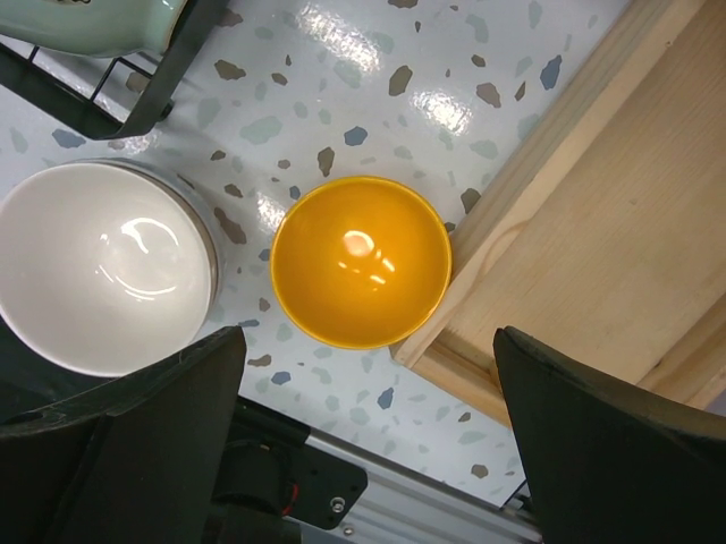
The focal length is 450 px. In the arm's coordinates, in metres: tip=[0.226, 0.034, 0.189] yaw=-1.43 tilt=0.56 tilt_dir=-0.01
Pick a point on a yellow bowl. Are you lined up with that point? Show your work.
Yellow bowl: at (361, 254)
Going straight down, the gripper lands at: (348, 231)
Error right in the image ≈ 0.009 m
Error up in the image ≈ -0.017 m
Image right, in the arm's axes = (cos(yaw), sin(yaw)) = (cos(-1.43), sin(-1.43)) = (0.140, -0.990)
Image up, in the arm's axes = (-sin(yaw), cos(yaw)) = (0.990, 0.140)
Move = error right · image right + error up · image up = 0.009 · (0.140, -0.990) + (-0.017) · (0.990, 0.140) = (-0.016, -0.011) m
Target = tip + move = (0.226, 0.034) + (-0.016, -0.011) = (0.210, 0.023) m
Distance to move = √((-0.016)² + (-0.011)²) = 0.019 m
Lined up (within 0.02 m)? 0.019 < 0.02, so yes
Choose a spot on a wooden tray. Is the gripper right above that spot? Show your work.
Wooden tray: at (591, 248)
Going straight down, the gripper lands at: (348, 231)
Error right in the image ≈ 0.187 m
Error up in the image ≈ -0.022 m
Image right, in the arm's axes = (cos(yaw), sin(yaw)) = (cos(-1.43), sin(-1.43)) = (0.140, -0.990)
Image up, in the arm's axes = (-sin(yaw), cos(yaw)) = (0.990, 0.140)
Move = error right · image right + error up · image up = 0.187 · (0.140, -0.990) + (-0.022) · (0.990, 0.140) = (0.004, -0.188) m
Target = tip + move = (0.226, 0.034) + (0.004, -0.188) = (0.230, -0.154) m
Distance to move = √(0.004² + (-0.188)²) = 0.188 m
Lined up (within 0.02 m)? 0.188 ≥ 0.02, so no
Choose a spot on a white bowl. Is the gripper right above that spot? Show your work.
White bowl: at (107, 263)
Going straight down, the gripper lands at: (348, 231)
Error right in the image ≈ -0.170 m
Error up in the image ≈ -0.024 m
Image right, in the arm's axes = (cos(yaw), sin(yaw)) = (cos(-1.43), sin(-1.43)) = (0.140, -0.990)
Image up, in the arm's axes = (-sin(yaw), cos(yaw)) = (0.990, 0.140)
Move = error right · image right + error up · image up = -0.170 · (0.140, -0.990) + (-0.024) · (0.990, 0.140) = (-0.048, 0.165) m
Target = tip + move = (0.226, 0.034) + (-0.048, 0.165) = (0.178, 0.199) m
Distance to move = √((-0.048)² + 0.165²) = 0.172 m
Lined up (within 0.02 m)? 0.172 ≥ 0.02, so no
